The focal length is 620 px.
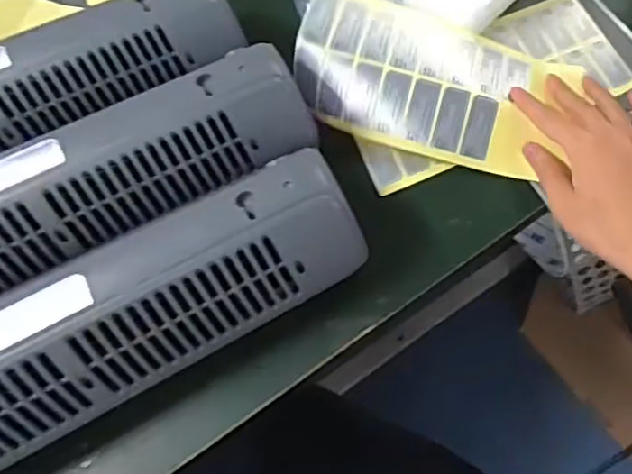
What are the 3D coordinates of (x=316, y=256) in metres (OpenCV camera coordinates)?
(0.003, 0.009, 0.373)

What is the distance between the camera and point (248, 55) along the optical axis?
0.406 metres

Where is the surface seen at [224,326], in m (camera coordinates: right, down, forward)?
(-0.045, 0.046, 0.381)

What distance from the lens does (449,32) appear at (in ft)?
1.419

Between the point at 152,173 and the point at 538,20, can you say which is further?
the point at 538,20

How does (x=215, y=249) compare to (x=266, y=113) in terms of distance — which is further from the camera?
(x=266, y=113)

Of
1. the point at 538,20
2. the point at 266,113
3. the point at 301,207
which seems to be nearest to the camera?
the point at 301,207

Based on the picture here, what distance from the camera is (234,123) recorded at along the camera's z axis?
40.1cm

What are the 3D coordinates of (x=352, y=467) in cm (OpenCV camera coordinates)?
(3.8, 18.8, 57.0)

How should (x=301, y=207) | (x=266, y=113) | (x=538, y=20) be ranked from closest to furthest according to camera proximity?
1. (x=301, y=207)
2. (x=266, y=113)
3. (x=538, y=20)

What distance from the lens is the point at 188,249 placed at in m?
0.366

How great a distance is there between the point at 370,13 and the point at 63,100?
0.208 metres

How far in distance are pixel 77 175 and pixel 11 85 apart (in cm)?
9.1

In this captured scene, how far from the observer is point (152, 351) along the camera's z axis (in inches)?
14.90

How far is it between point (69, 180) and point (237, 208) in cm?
10.2

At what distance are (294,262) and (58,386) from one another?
0.418 feet

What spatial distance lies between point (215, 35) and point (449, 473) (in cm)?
40.4

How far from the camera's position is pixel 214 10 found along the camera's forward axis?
0.443 metres

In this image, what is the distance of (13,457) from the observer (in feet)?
1.275

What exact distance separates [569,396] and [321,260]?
31.21 inches

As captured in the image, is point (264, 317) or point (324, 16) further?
point (324, 16)

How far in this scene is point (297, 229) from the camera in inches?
14.21

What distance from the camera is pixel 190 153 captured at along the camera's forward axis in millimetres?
402
